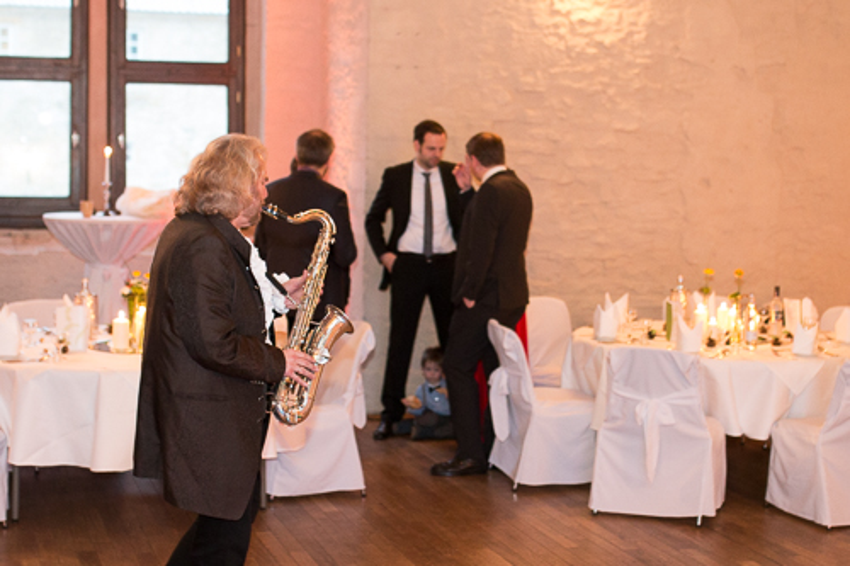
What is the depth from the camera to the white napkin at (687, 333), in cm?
500.4
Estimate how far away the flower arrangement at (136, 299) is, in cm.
473.8
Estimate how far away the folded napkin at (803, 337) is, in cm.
507.0
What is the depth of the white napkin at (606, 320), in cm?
537.1
